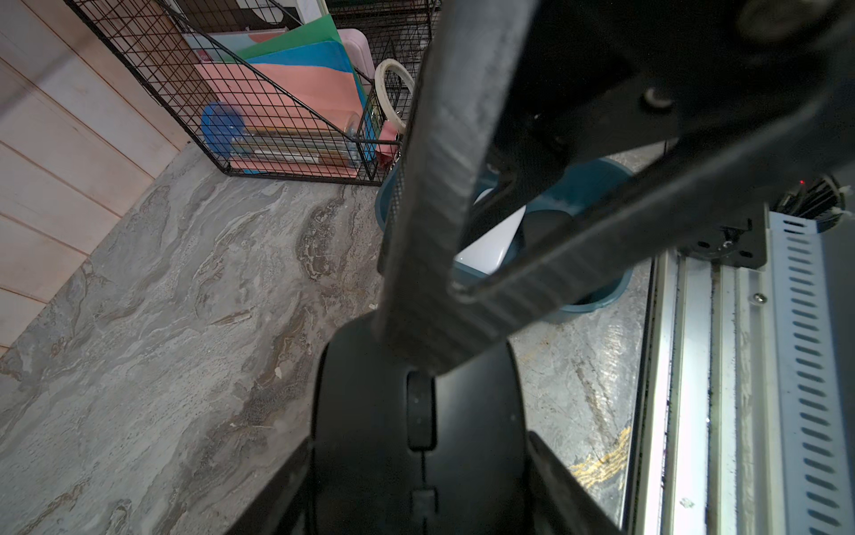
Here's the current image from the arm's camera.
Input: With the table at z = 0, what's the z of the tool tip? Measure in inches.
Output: Approx. 7.8 inches.
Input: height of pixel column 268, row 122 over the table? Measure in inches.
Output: Approx. 1.5 inches.
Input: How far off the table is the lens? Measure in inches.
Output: Approx. 12.1 inches.
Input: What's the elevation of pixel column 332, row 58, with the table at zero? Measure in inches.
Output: Approx. 4.4 inches.
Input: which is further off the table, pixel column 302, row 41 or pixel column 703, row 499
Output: Pixel column 302, row 41.
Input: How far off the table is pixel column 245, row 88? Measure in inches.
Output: Approx. 3.2 inches.
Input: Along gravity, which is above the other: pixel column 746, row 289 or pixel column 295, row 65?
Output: Pixel column 295, row 65.
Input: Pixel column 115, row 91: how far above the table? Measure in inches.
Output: Approx. 3.4 inches.
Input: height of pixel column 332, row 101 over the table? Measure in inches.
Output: Approx. 2.4 inches.
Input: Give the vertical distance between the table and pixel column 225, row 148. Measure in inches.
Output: Approx. 1.5 inches.
